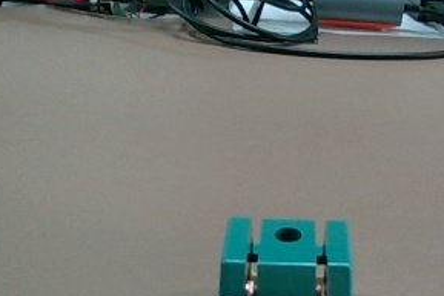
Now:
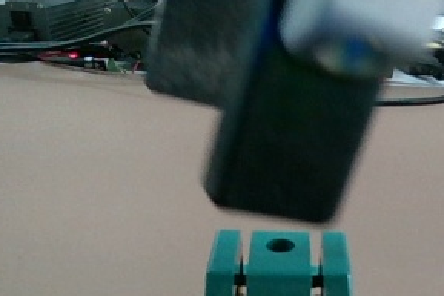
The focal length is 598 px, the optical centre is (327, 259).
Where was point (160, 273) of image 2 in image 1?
[173, 243]
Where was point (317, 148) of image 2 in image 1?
moved
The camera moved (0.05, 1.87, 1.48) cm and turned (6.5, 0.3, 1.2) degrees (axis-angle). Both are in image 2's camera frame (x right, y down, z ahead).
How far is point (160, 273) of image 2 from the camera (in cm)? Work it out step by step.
Same point in image 1: (173, 243)
Lens distortion: small
Without the rotation = (173, 243) rotated by (-6.5, -0.3, -1.2) degrees = (169, 314)
Shift in y = 314 - 273 = 41 px
Pixels from centre = 314 - 259 = 55 px
Depth = (focal length * move down - pixels from centre * move ahead) / shift = (598 * 1.87 - 55 * 1.48) / 41 = (1118.26 - 81.4) / 41 = 1036.86 / 41 = 25.3 cm
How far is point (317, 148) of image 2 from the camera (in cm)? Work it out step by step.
Same point in image 1: it moved, so can't triangulate
Depth: about 11.7 cm
